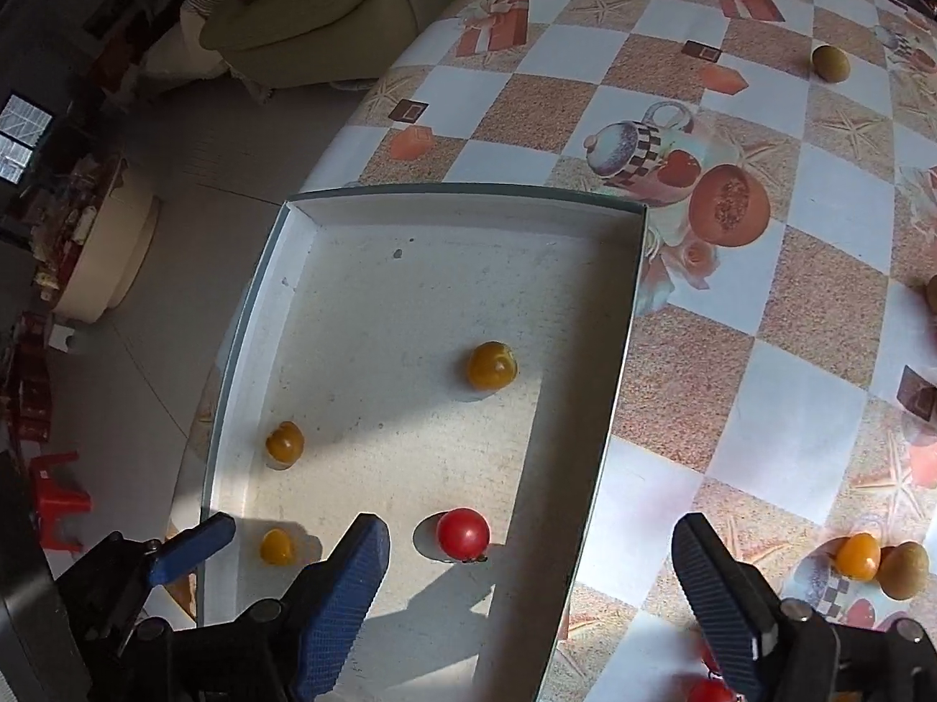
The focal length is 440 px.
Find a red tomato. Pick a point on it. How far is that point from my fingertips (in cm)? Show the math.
Where the fingertips would meet: pixel (532, 527), depth ≈ 12.9 cm
Red tomato: pixel (462, 532), depth ≈ 17.7 cm
Ahead = object depth - fingertip depth = 17.7 - 12.9 = 4.8 cm
Right of the fingertips ≈ -2.9 cm
Down from the fingertips ≈ 1.6 cm
Distance = sqrt(ahead^2 + right^2 + down^2) = sqrt(4.8^2 + (-2.9)^2 + 1.6^2) = 5.8 cm
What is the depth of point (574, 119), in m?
0.22
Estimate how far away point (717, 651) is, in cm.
7.7
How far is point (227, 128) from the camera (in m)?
1.27
